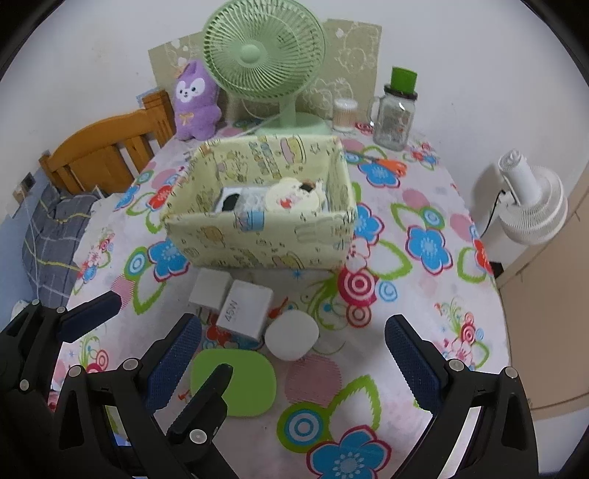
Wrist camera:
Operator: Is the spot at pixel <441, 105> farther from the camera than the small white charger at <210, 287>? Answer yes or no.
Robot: yes
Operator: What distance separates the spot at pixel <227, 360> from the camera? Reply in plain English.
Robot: The distance between the camera and the spot at pixel <227, 360> comes out to 20.9 cm.
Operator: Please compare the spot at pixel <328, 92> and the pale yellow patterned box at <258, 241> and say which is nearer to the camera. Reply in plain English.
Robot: Of the spot at pixel <328, 92> and the pale yellow patterned box at <258, 241>, the lower depth value goes to the pale yellow patterned box at <258, 241>.
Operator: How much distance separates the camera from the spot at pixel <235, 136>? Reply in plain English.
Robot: The spot at pixel <235, 136> sits 48.3 cm from the camera.
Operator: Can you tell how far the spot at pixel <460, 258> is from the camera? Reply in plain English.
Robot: The spot at pixel <460, 258> has a depth from the camera of 27.3 cm.
